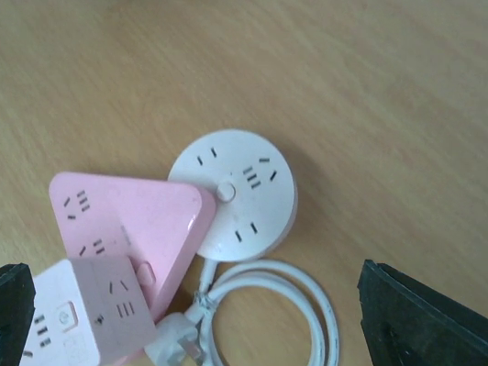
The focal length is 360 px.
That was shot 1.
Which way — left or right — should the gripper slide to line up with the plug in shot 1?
left

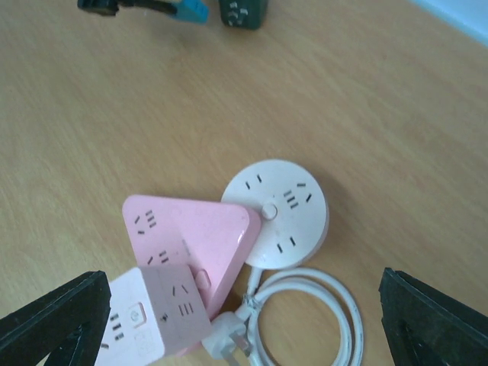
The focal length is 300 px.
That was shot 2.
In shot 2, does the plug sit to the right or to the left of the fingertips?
left

